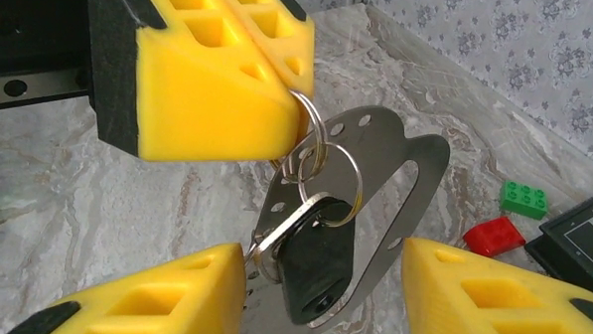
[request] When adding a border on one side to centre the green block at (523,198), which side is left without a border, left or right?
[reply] left
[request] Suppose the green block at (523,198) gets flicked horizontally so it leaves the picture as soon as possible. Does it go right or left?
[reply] right
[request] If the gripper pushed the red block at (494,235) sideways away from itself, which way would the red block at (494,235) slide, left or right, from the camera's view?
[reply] right
